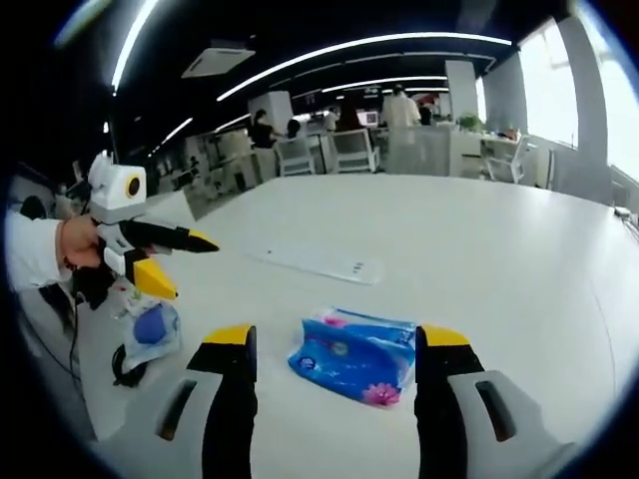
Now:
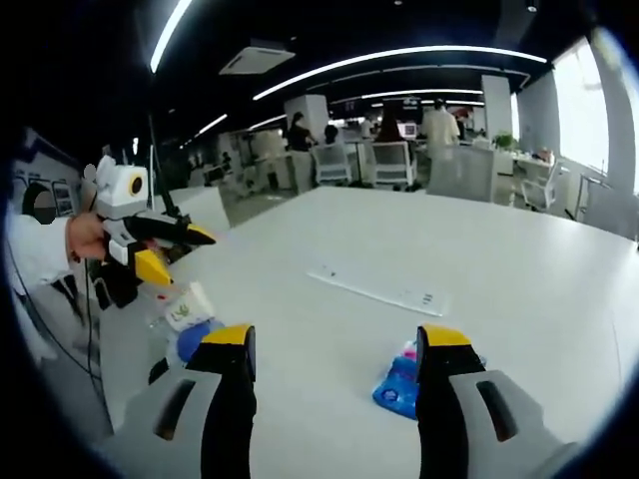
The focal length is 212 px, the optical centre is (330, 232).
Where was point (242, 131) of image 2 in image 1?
[208, 133]
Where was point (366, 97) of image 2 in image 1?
[329, 90]
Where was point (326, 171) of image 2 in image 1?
[290, 165]
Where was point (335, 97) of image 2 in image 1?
[297, 92]
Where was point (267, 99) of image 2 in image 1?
[230, 99]
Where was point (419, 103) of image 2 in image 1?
[380, 91]
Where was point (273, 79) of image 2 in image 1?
[235, 78]
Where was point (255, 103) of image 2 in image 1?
[218, 104]
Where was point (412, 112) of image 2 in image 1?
[373, 100]
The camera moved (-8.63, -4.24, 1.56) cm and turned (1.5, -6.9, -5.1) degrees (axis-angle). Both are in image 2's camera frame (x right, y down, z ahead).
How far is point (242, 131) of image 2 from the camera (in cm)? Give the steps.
In image 1: (208, 133)
Lens distortion: too large to triangulate
Depth ~ 496.4 cm
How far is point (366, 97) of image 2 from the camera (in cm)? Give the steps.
In image 1: (329, 90)
Lens distortion: too large to triangulate
Depth ~ 477.9 cm
